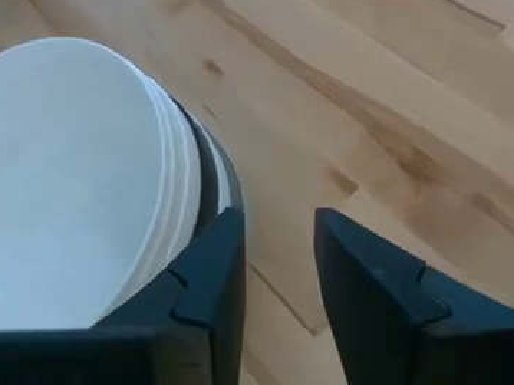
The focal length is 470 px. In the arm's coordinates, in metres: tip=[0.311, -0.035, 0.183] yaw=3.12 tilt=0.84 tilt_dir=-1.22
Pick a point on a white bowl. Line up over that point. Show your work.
White bowl: pixel (45, 121)
Going straight down, the gripper lands at: (386, 300)
Offset right in the picture ~ -0.151 m
Offset up in the picture ~ 0.084 m
Picture right, in the arm's axes = (cos(yaw), sin(yaw)) = (cos(3.12), sin(3.12)) = (-1.000, 0.022)
Picture up, in the arm's axes = (-sin(yaw), cos(yaw)) = (-0.022, -1.000)
Move = offset right * picture right + offset up * picture up = -0.151 * (-1.000, 0.022) + 0.084 * (-0.022, -1.000) = (0.149, -0.087) m
New position = tip + move = (0.311, -0.035) + (0.149, -0.087) = (0.460, -0.122) m
Length of the move = sqrt(0.149**2 + (-0.087)**2) = 0.173 m
Lined up already (within 0.02 m)? 0.173 >= 0.02, so no
